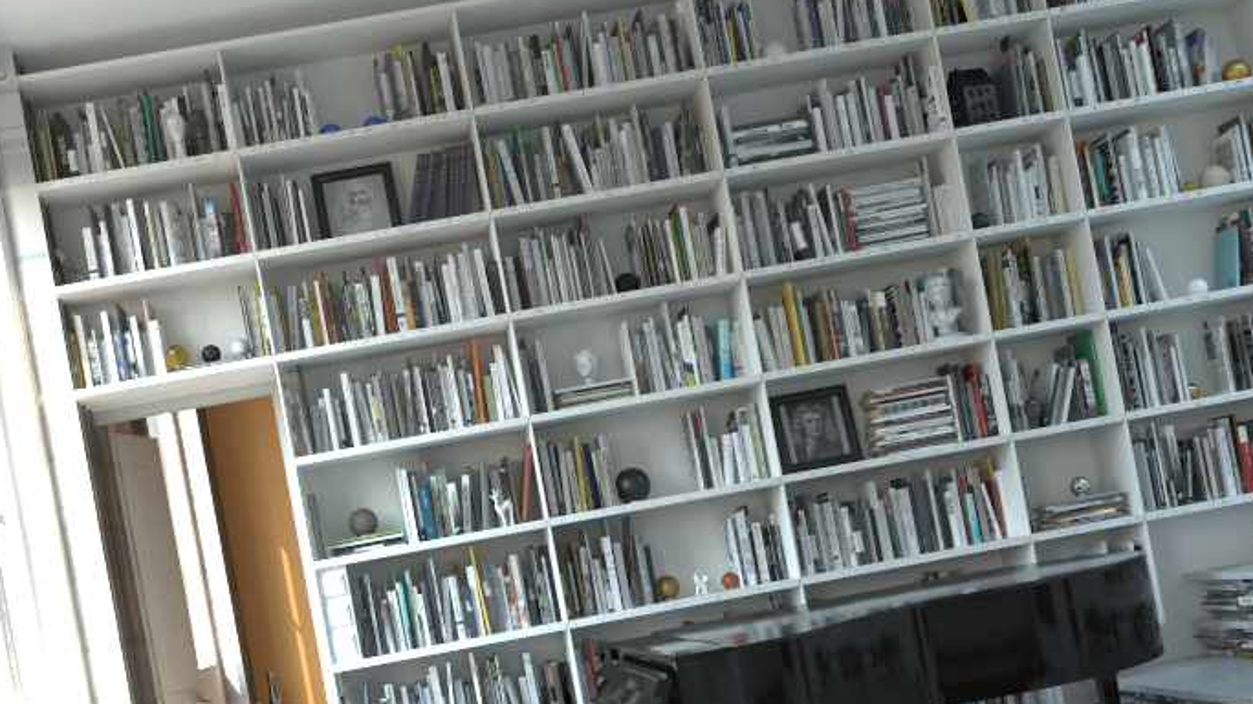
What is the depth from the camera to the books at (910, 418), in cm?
596.3
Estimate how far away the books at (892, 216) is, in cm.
598.8
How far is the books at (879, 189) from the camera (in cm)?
598.0
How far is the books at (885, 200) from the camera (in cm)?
598.9
